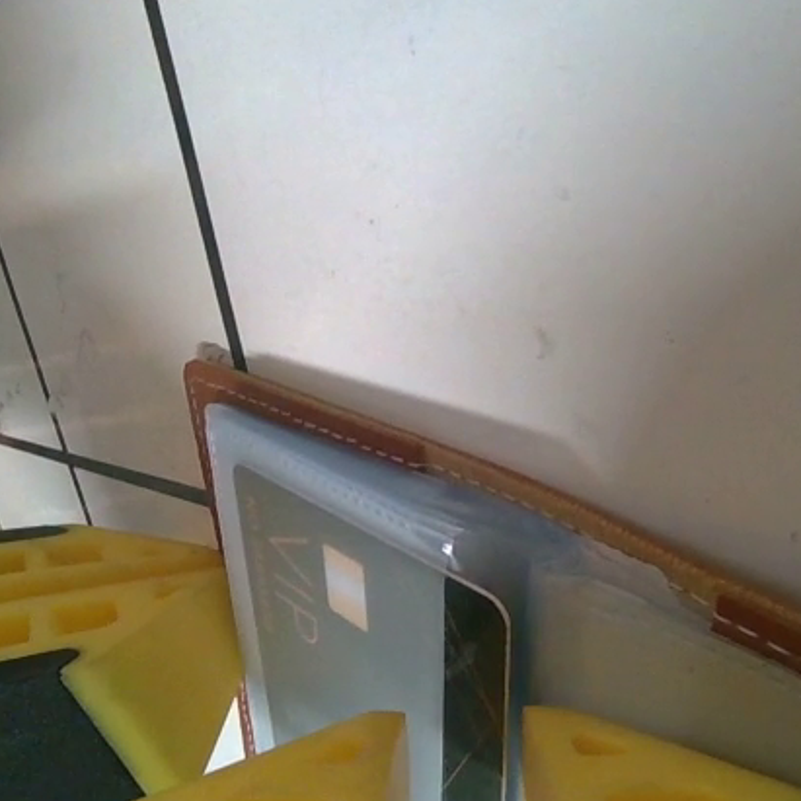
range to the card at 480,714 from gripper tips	4 millimeters
